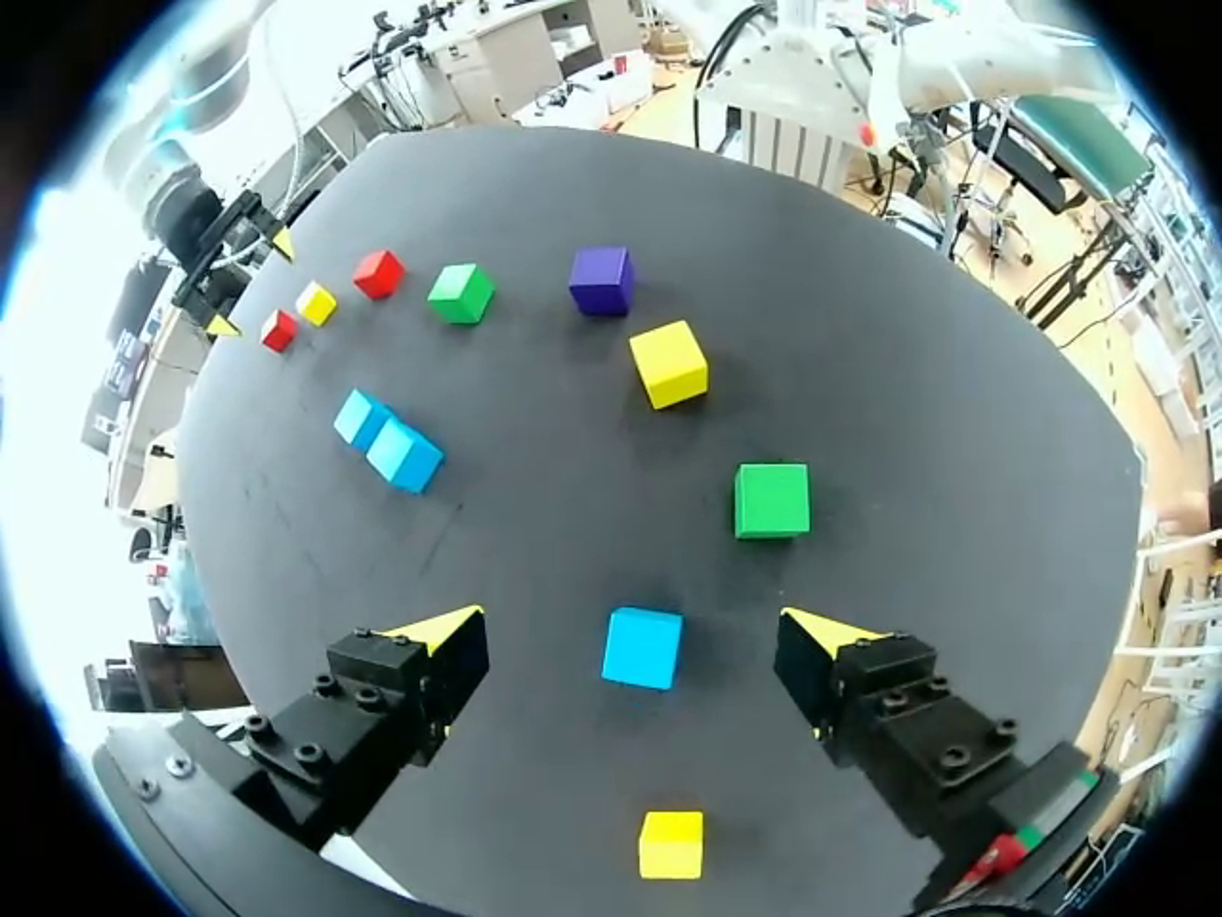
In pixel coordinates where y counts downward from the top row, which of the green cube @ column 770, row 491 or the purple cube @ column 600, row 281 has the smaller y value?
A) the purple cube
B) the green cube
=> A) the purple cube
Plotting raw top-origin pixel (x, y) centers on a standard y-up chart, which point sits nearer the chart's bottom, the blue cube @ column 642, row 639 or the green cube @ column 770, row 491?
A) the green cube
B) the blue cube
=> A) the green cube
